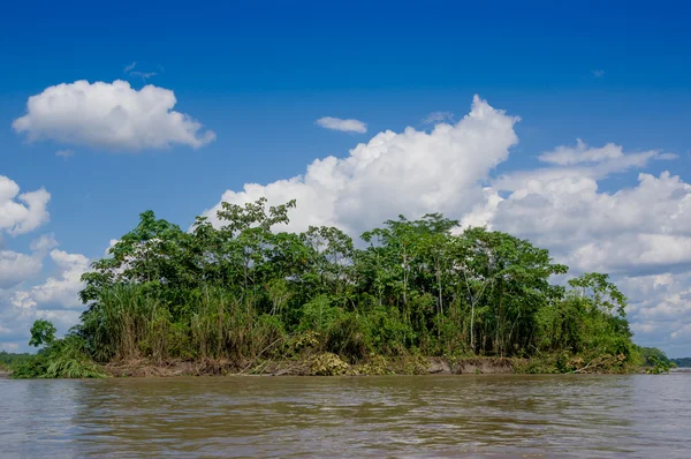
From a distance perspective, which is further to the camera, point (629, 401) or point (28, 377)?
point (28, 377)

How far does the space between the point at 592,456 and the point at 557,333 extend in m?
25.6

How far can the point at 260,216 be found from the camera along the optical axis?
117ft

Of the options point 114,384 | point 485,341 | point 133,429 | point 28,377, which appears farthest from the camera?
point 485,341

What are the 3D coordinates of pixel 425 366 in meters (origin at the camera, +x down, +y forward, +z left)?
(6.28, 29.44, -3.68)

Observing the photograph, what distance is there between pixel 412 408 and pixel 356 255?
75.8ft

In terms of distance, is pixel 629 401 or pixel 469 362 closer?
pixel 629 401

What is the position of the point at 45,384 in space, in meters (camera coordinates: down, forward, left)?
(5.17, 21.33, 10.00)

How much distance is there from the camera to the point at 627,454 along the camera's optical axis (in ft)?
21.8

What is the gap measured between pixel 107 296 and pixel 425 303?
14888 mm

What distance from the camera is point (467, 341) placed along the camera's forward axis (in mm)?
31125

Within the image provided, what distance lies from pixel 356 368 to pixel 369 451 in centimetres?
2183

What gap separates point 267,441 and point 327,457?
142cm

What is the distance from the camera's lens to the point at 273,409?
1199cm

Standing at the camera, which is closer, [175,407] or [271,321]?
[175,407]

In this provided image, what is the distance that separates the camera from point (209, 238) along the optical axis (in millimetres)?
33625

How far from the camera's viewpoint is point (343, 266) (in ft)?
113

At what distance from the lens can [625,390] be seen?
17438mm

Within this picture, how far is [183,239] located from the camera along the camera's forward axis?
109ft

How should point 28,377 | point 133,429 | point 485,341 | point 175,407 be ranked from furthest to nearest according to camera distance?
point 485,341
point 28,377
point 175,407
point 133,429

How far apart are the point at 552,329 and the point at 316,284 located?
1217 centimetres

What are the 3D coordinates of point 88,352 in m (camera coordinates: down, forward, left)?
(5.38, 28.06, 11.29)

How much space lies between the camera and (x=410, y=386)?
19250 millimetres
